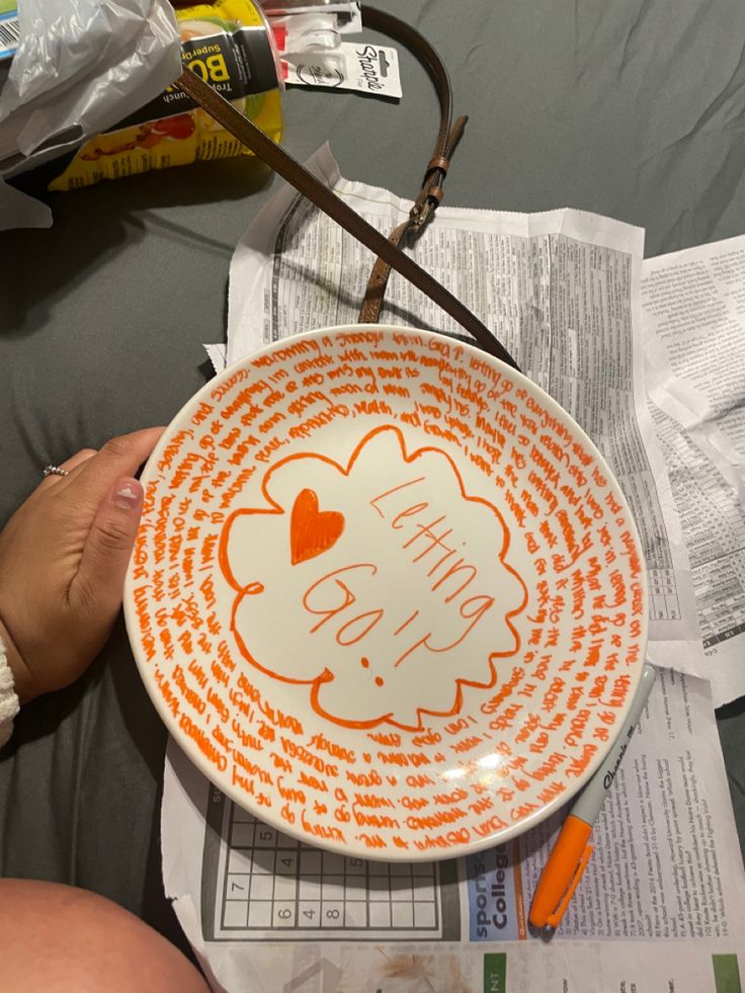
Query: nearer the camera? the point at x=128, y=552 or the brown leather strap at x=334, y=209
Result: point at x=128, y=552
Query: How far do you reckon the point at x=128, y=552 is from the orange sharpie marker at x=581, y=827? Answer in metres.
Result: 0.250
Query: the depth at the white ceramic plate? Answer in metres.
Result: 0.448
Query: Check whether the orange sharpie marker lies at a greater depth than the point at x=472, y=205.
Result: No
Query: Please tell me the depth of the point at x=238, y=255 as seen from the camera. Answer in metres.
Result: 0.524
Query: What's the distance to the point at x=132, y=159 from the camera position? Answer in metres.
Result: 0.516
